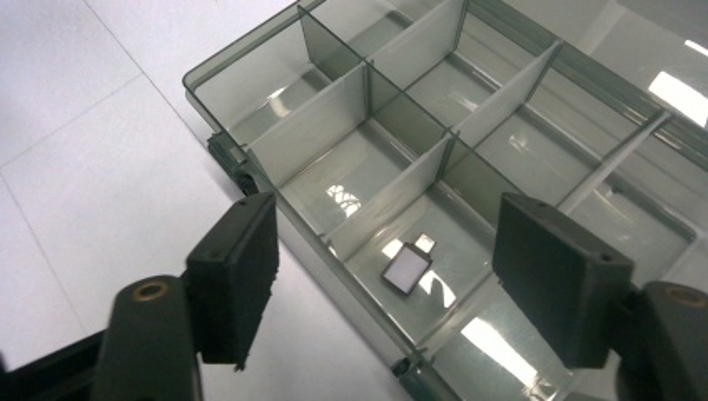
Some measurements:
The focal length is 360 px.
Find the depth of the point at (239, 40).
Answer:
About 0.160 m
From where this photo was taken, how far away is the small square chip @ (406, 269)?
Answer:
About 0.151 m
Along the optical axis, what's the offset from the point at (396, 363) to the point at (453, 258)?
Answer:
About 0.037 m
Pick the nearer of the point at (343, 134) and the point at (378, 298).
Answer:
The point at (378, 298)
